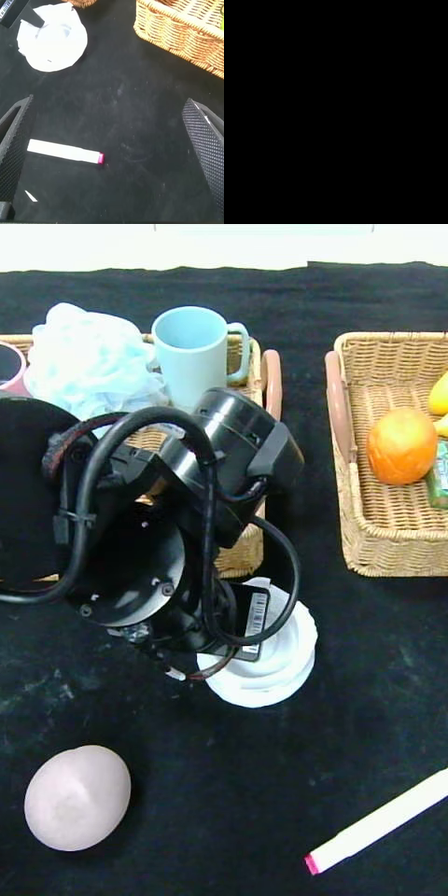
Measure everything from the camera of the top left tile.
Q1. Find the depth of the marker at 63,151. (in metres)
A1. about 0.254 m

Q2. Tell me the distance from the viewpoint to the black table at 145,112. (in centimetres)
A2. about 26.8 cm

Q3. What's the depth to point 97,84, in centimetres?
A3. about 28.9 cm

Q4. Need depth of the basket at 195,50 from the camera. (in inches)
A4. about 10.2 in

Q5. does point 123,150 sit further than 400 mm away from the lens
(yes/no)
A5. no

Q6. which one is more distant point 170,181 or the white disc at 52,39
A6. the white disc at 52,39

